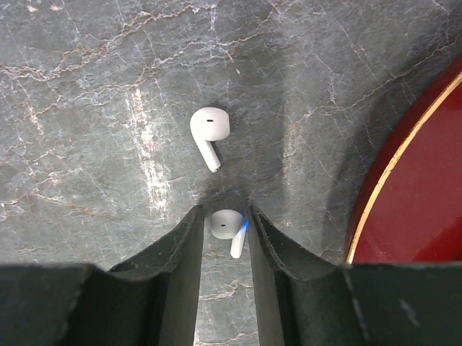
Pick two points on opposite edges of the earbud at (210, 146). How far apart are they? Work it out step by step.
Physical size: about 3.1 cm
Endpoints: (210, 107), (210, 169)
Size in the image = 169 - 107 = 62 px
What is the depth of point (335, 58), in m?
0.123
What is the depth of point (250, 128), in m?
0.136
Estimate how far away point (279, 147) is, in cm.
13.9
